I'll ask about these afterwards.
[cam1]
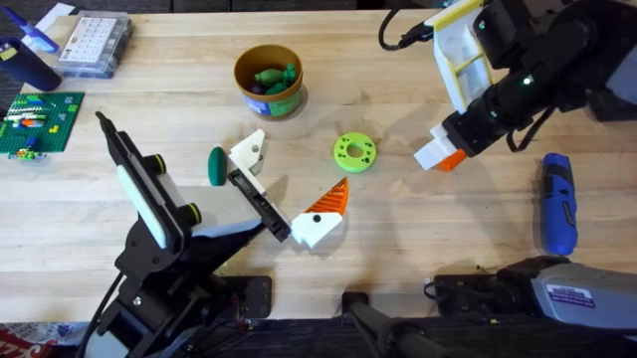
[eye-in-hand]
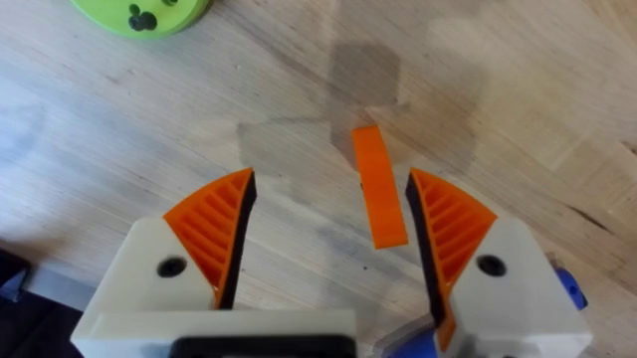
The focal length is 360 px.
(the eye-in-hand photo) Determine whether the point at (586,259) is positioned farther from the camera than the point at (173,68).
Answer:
Yes
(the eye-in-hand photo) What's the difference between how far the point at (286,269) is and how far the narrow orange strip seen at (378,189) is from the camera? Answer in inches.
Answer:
4.6 inches
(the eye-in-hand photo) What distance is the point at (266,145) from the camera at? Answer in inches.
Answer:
10.9 inches
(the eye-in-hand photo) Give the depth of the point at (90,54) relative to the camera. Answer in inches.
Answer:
9.6 inches
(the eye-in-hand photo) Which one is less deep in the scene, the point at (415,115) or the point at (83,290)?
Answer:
The point at (415,115)
